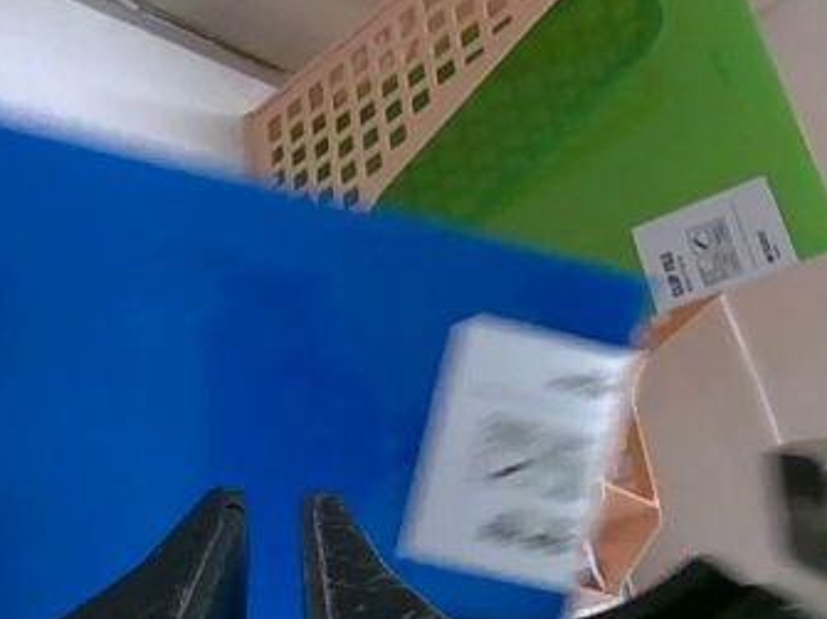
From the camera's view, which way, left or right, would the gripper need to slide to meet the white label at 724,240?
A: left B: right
B: right
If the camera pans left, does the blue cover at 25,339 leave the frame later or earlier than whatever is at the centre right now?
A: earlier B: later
B: later
